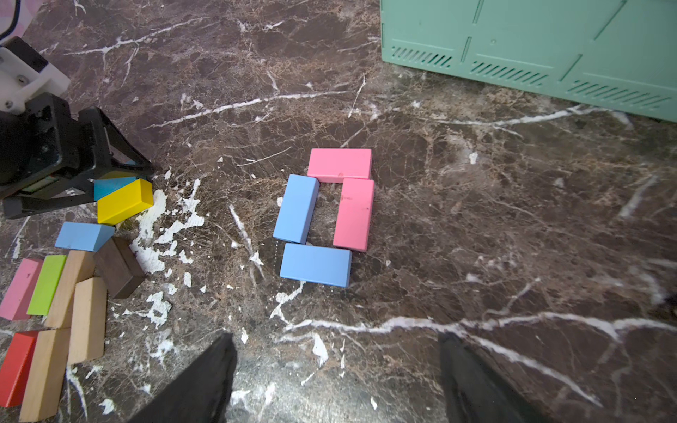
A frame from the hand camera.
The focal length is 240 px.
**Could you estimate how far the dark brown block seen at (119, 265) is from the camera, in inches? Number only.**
9.8

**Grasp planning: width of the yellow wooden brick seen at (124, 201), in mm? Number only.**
34

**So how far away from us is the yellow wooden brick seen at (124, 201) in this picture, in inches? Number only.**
10.7

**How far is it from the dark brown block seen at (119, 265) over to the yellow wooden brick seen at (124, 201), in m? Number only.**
0.069

